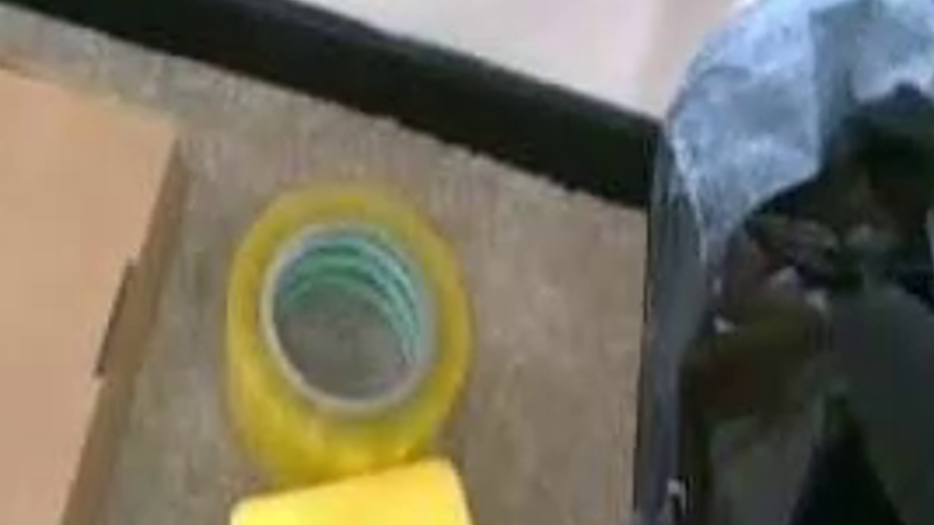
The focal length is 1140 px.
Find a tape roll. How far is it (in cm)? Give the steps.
Position in the image: (348, 299)
Edge pixels: (229, 336), (470, 336)
Size in pixels = 470 − 229 = 241 px
True size ≈ 11.9 cm
Depth = focal length × true size ÷ size in pixels = 1140 × 11.9 ÷ 241 = 56.3 cm
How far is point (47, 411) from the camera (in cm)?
49.7
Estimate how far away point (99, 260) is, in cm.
53.2
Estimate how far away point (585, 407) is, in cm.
60.2
